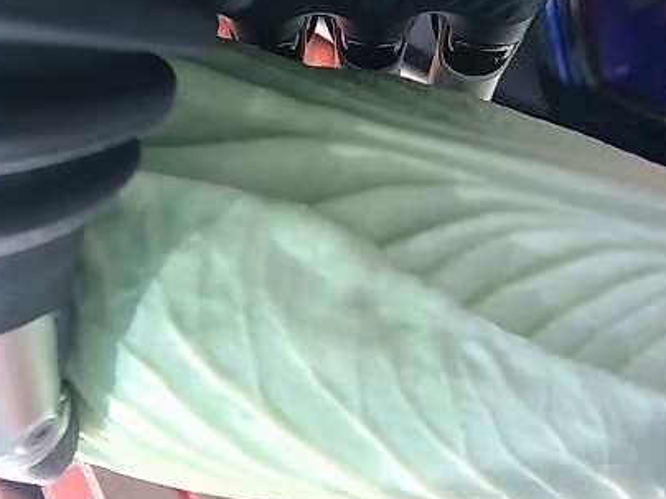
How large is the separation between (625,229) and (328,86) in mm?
57

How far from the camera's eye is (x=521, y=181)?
90 mm

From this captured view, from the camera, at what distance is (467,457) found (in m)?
0.086

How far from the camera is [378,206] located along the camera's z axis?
0.085 meters

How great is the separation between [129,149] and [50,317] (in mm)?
24

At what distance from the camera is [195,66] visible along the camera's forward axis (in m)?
0.087

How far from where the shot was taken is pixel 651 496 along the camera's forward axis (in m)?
0.089

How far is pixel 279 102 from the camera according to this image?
0.087m

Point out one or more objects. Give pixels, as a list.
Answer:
- leaves (447, 363)

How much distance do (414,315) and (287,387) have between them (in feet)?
0.077

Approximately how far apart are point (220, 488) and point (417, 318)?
4.8 centimetres

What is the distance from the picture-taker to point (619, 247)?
0.091 metres

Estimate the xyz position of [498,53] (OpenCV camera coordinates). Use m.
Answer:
(0.032, -0.038, 0.108)

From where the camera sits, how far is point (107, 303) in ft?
0.257

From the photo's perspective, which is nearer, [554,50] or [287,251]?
[287,251]

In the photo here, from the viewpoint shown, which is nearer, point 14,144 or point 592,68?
point 14,144

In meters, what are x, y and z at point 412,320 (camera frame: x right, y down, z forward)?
(0.013, 0.011, 0.083)

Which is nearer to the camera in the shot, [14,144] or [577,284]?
[14,144]
